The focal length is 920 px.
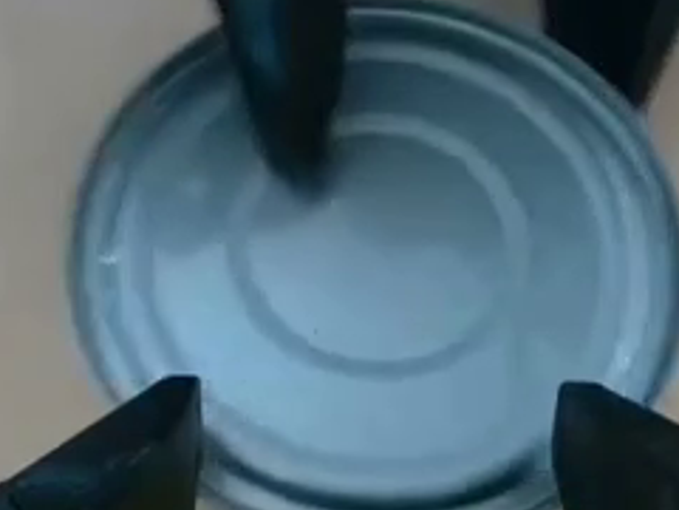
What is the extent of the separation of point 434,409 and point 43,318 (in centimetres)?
7.1

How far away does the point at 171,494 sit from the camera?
0.283 feet

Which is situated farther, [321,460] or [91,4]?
[91,4]

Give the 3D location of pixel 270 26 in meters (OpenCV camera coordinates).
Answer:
(-0.009, -0.030, 0.120)

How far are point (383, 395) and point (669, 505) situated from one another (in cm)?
4.4

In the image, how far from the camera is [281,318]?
12.3 cm

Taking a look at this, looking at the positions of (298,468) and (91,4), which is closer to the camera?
(298,468)

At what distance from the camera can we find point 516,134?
136 mm

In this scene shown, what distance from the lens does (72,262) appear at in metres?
0.124

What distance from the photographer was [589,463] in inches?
3.81

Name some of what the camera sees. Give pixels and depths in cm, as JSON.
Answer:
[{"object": "plain grey lid", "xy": [386, 284], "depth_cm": 12.6}]

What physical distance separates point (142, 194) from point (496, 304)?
0.051 metres

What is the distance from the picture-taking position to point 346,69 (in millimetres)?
141

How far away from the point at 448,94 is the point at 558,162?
0.76 inches

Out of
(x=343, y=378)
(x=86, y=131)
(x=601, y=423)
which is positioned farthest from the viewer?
(x=86, y=131)

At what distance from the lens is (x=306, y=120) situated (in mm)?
127

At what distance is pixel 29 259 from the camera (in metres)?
0.157

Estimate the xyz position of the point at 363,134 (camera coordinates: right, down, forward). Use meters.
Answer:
(0.003, -0.018, 0.136)
